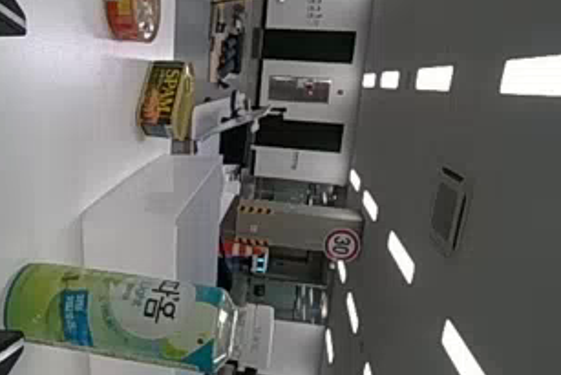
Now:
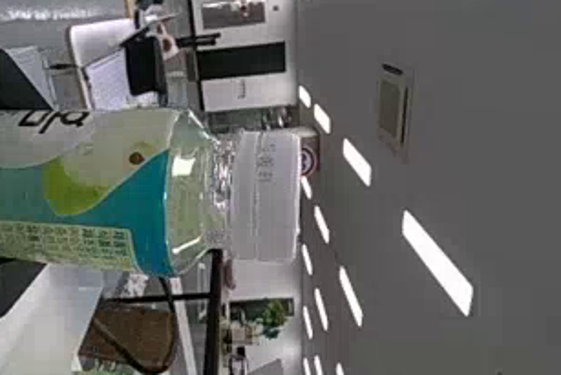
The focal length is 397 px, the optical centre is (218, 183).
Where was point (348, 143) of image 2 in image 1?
[393, 236]
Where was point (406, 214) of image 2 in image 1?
[448, 324]
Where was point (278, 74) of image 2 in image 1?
[332, 153]
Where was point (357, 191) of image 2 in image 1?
[396, 285]
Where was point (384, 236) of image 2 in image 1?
[420, 339]
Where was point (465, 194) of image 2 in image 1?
[515, 316]
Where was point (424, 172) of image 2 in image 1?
[473, 283]
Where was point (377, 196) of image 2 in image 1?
[418, 296]
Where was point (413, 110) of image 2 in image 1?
[469, 218]
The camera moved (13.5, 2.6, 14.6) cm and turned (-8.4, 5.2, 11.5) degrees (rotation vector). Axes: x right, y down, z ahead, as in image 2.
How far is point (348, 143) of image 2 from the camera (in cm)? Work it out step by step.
Match in image 1: (393, 236)
Lens distortion: small
Corrected for the turn = (393, 236) rotated by (8.4, -5.2, -11.5) degrees = (352, 146)
Parallax in x = 352 - 348 = 4 px, too small to triangulate
Depth ≈ 580.3 cm
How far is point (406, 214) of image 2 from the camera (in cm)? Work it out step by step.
Match in image 1: (448, 324)
Lens distortion: small
Corrected for the turn = (448, 324) rotated by (8.4, -5.2, -11.5) degrees = (412, 216)
Parallax in x = 412 - 406 = 6 px, too small to triangulate
Depth ≈ 402.6 cm
